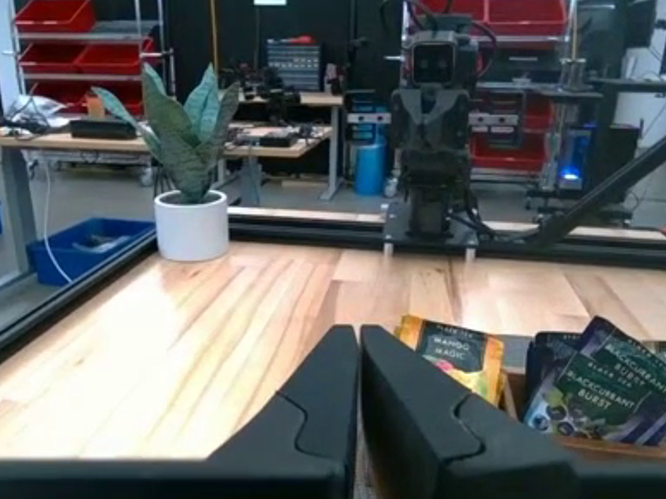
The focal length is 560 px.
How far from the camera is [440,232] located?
0.757 metres

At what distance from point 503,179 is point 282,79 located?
2.089 meters

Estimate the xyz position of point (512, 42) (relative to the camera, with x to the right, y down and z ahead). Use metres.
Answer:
(1.307, -1.519, 4.130)

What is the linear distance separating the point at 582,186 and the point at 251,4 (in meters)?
3.147

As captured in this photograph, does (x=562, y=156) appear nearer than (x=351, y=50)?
Yes

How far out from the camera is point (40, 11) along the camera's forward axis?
4.872 m

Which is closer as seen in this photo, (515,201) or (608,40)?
(608,40)

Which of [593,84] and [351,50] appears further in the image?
[351,50]

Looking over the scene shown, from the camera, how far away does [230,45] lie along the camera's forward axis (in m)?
4.988

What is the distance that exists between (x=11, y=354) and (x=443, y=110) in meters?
0.481

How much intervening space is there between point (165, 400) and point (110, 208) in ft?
11.522

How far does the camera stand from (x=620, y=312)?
0.596m

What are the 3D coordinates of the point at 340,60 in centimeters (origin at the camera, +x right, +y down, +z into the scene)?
(6.0, -162.8, 481.9)

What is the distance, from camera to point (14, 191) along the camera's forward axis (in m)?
2.708

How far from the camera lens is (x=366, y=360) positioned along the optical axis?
90 millimetres

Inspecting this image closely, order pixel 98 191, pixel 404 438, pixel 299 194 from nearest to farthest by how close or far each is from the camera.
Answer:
pixel 404 438 < pixel 98 191 < pixel 299 194

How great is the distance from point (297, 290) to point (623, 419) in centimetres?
38.6

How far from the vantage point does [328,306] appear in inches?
23.37

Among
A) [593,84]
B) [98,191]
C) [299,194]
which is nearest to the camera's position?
[593,84]

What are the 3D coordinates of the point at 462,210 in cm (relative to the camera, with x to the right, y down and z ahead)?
(17.9, -5.5, 78.4)

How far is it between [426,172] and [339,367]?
2.194 ft

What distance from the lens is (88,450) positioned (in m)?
0.361

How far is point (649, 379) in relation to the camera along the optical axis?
0.305 m
